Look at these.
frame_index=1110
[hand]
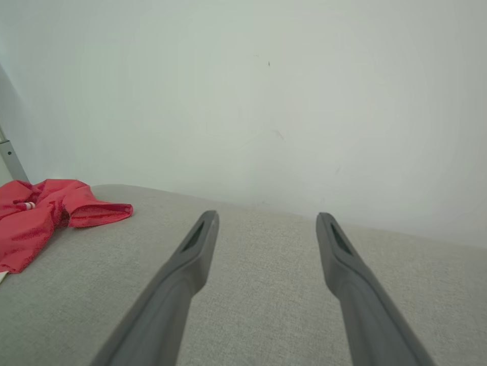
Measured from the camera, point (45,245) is 382 millimetres away.
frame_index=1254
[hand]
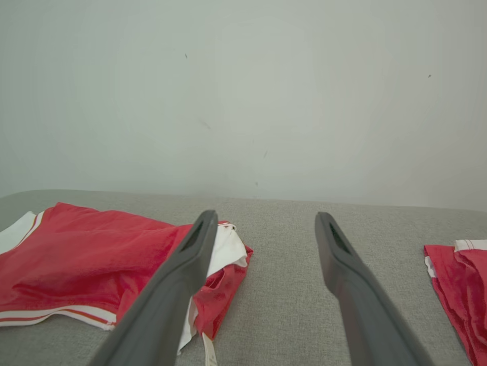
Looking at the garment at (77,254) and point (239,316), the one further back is the garment at (77,254).
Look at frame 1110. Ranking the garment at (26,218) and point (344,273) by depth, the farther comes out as the garment at (26,218).
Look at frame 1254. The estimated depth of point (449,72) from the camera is 498 millimetres.
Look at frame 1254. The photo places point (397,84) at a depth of 533 millimetres.
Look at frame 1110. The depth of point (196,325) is 236 millimetres.
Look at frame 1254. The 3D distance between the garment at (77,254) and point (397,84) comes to 653 millimetres.
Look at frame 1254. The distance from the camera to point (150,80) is 659 millimetres.
